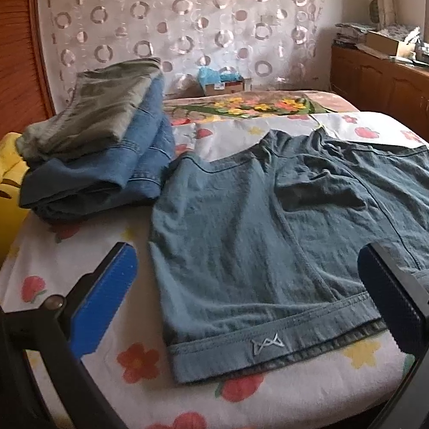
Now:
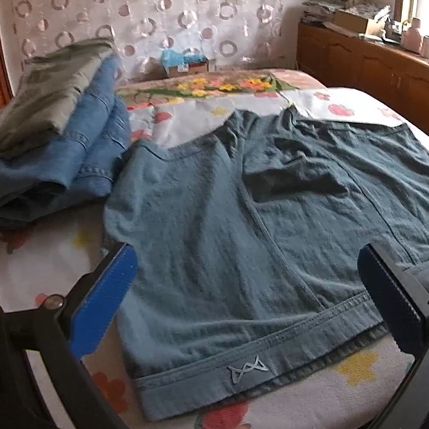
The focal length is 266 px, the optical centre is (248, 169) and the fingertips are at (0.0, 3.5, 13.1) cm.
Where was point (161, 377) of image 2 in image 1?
[194, 345]
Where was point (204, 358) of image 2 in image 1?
[232, 331]
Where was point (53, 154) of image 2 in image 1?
[111, 159]
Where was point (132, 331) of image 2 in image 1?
[173, 307]
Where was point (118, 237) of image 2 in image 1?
[164, 233]
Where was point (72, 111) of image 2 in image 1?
[128, 124]
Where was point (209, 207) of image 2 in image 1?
[244, 213]
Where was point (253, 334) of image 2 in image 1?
[275, 315]
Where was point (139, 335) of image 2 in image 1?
[179, 311]
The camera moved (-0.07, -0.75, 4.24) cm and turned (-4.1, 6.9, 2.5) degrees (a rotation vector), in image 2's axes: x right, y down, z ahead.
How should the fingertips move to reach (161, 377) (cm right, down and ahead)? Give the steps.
In image 1: (194, 345)
Lens distortion: too large to triangulate
Depth: about 11.1 cm
Right of the camera: about -5.0 cm
Down from the camera: about 11.9 cm
Offset = (right, down, depth) - fingertips = (-5.0, 11.9, 11.1) - (0.0, 3.5, 13.1) = (-5.0, 8.4, -2.0) cm
Between the fingers? no
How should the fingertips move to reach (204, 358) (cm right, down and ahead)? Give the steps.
In image 1: (232, 331)
Lens distortion: too large to triangulate
Depth: about 12.8 cm
Right of the camera: about -2.6 cm
Down from the camera: about 11.3 cm
Offset = (right, down, depth) - fingertips = (-2.6, 11.3, 12.8) - (0.0, 3.5, 13.1) = (-2.6, 7.8, -0.3) cm
Between the fingers? no
